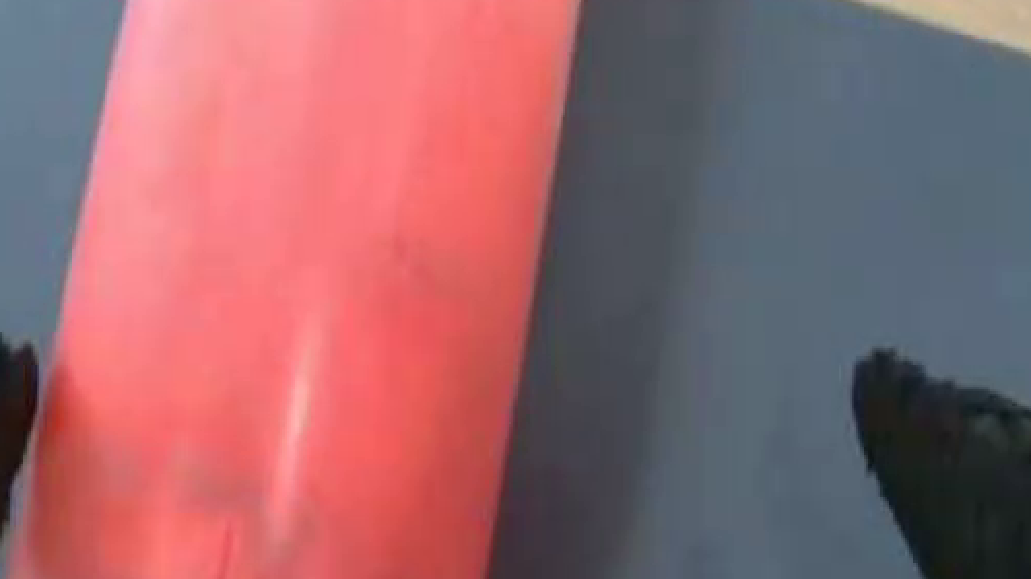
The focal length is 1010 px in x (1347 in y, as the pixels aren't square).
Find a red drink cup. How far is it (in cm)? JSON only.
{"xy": [242, 270], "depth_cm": 11.5}
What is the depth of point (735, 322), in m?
0.151
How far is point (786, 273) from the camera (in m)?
0.152
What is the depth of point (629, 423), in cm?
14.8
